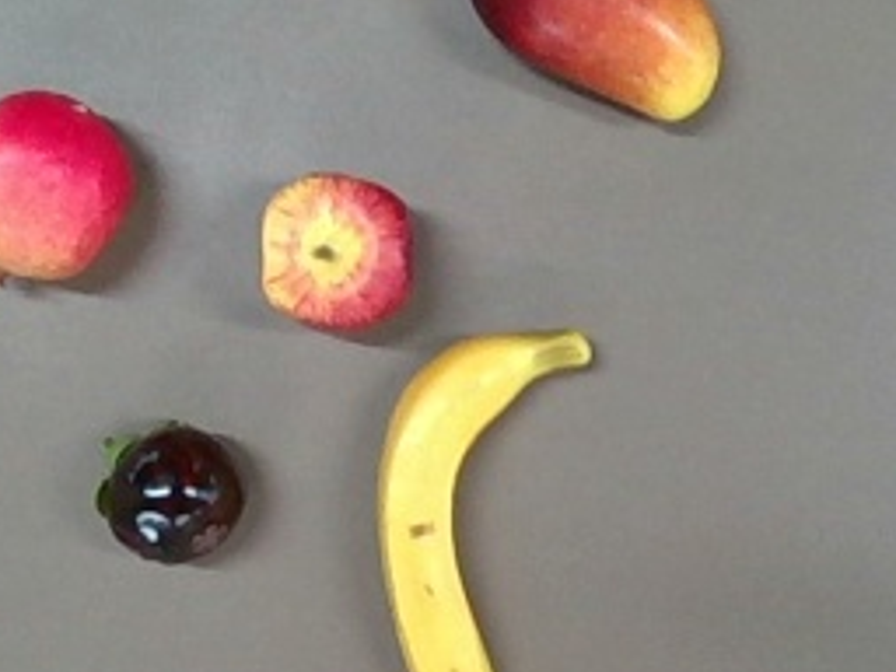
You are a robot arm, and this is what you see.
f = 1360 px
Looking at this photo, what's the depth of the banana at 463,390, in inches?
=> 23.2 inches
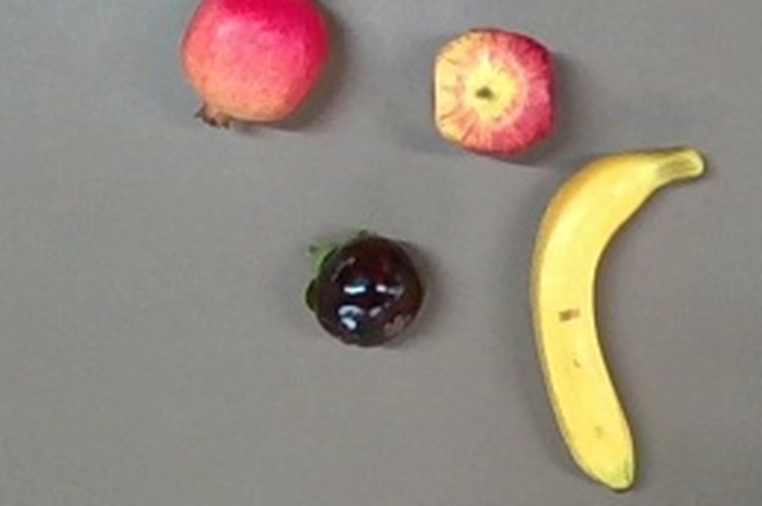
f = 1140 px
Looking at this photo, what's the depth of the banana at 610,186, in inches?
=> 23.9 inches
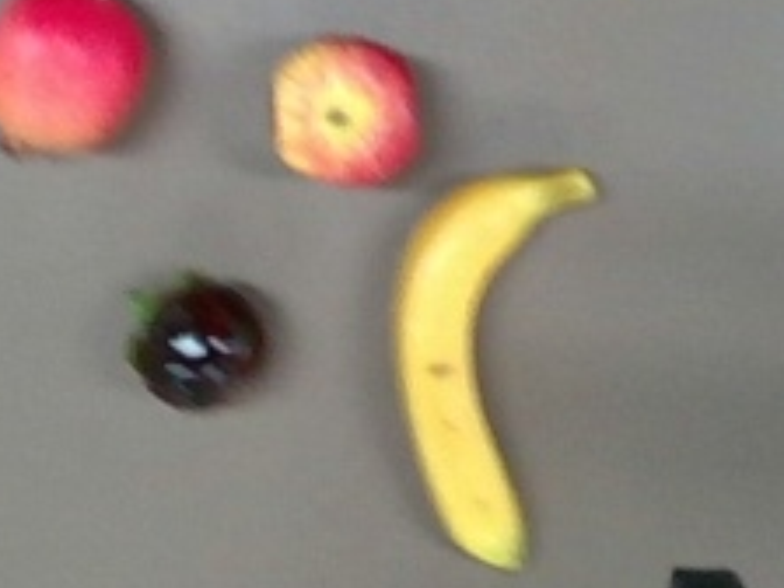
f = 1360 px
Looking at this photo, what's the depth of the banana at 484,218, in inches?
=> 24.3 inches
